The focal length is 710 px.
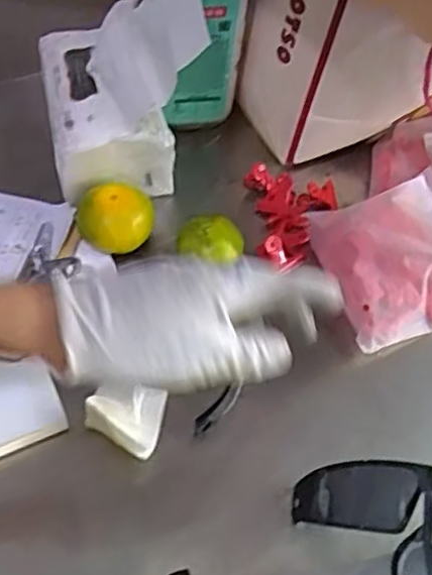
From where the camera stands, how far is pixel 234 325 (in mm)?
358

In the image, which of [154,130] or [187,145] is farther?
[187,145]

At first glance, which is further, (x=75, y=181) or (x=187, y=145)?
(x=187, y=145)

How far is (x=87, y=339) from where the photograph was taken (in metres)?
0.323

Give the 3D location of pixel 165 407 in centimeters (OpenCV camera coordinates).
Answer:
(-3.8, 8.7, 52.4)

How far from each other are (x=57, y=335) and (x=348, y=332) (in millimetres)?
313

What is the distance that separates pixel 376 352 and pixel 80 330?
1.055 ft

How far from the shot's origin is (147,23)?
20.72 inches

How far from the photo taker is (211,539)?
1.663ft

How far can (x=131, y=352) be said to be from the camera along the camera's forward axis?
0.331m

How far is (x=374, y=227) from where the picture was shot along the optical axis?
1.922 ft

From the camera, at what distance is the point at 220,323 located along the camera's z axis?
346 millimetres

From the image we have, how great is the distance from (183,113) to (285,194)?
124 millimetres

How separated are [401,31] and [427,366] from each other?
0.872ft

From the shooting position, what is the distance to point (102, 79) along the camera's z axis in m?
0.571

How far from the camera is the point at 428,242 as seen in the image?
585mm

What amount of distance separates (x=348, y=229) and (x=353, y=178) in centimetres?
9.9

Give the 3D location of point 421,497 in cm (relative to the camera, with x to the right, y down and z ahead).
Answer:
(12.6, 12.9, 44.9)

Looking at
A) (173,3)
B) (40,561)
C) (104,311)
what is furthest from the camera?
(40,561)

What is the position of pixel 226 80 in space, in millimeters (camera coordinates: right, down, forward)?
(10, -190, 636)

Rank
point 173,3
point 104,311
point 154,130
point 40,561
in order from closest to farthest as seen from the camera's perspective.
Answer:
point 104,311
point 173,3
point 154,130
point 40,561

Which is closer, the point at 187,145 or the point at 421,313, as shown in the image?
the point at 421,313

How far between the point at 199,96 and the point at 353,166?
0.537 ft
